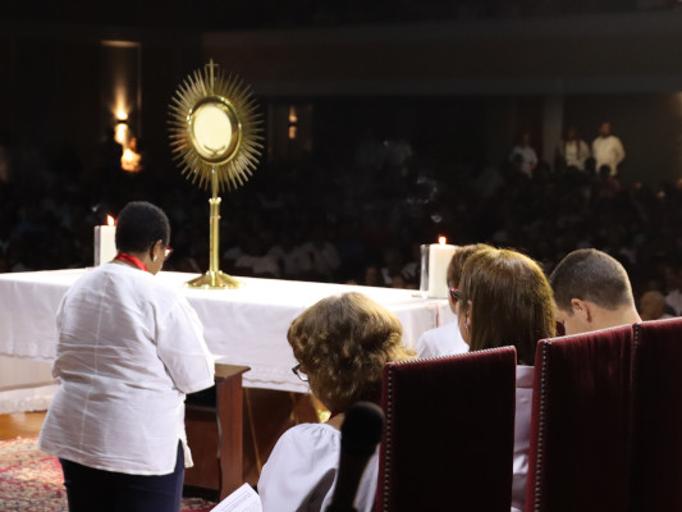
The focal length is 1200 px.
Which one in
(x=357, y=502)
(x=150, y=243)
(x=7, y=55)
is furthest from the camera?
(x=7, y=55)

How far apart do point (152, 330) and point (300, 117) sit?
22.7 feet

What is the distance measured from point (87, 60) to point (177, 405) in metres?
7.53

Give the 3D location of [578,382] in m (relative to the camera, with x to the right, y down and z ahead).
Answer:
(0.48, 0.26, 2.45)

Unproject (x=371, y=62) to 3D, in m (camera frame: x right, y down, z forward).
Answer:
(0.24, -1.54, 9.51)

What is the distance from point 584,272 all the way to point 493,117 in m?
6.14

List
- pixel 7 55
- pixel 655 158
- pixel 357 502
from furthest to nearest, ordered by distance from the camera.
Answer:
pixel 7 55, pixel 655 158, pixel 357 502

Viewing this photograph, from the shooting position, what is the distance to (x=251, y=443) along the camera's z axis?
4372mm

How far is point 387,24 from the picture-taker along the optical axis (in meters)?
9.38

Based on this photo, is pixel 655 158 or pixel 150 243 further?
pixel 655 158

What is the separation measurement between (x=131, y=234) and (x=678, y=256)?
553cm

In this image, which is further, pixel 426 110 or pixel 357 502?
pixel 426 110

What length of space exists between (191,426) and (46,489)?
0.65 meters

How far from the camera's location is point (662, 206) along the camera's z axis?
8.03 metres

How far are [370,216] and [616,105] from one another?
2139 millimetres

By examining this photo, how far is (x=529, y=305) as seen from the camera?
240cm

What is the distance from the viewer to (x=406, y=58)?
9.31 metres

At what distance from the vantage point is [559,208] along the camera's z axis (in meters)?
8.43

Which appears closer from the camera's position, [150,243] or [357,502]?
[357,502]

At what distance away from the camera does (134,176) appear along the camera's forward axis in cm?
993

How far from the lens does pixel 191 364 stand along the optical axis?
3031 millimetres

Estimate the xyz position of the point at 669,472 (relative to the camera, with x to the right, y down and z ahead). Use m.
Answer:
(0.75, 0.49, 2.74)

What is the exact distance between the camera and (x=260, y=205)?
383 inches
